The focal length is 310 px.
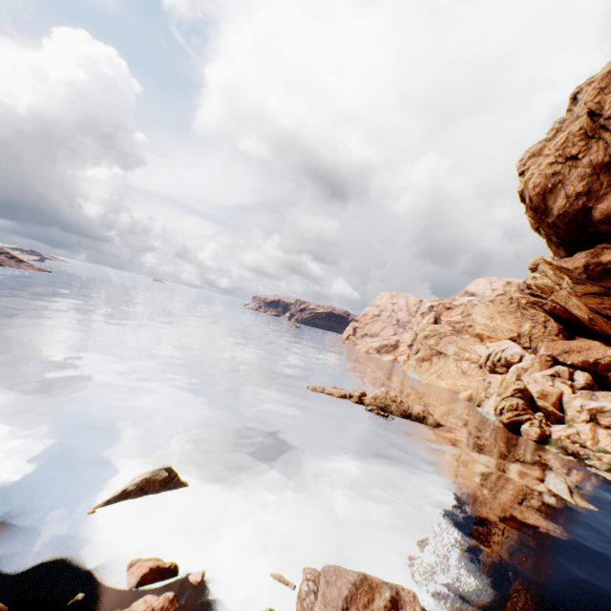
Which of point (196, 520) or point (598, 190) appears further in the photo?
point (598, 190)

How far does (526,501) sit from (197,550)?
80.7 ft

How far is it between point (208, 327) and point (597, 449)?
7287 cm

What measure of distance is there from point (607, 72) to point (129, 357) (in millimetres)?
49031

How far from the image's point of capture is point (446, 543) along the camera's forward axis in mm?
16266

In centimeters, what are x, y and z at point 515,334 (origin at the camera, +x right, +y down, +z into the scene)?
(4579, 636, 6675)

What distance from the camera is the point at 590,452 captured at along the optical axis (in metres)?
38.5

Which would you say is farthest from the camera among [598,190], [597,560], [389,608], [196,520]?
[598,190]

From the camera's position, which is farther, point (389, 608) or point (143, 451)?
point (143, 451)

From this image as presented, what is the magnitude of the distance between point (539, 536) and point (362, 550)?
13274 mm

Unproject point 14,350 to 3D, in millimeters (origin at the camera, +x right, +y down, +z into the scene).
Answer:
(-27566, 4300, 28969)

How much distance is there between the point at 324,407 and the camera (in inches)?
1364

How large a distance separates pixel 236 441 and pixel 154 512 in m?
8.42

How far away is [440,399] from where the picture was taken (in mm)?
55938

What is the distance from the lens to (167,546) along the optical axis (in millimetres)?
12031

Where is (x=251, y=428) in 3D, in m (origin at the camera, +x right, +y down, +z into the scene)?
(-4.33, 9.86, 24.55)

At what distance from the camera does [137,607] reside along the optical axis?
371 inches

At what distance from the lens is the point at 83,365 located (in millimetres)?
29562

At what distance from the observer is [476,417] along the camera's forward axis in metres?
48.3

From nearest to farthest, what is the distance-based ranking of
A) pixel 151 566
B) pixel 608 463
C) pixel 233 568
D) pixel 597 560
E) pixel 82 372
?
pixel 151 566
pixel 233 568
pixel 597 560
pixel 82 372
pixel 608 463

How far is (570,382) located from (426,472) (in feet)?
129

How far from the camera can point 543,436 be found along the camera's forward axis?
1628 inches

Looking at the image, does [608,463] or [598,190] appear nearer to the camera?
[598,190]
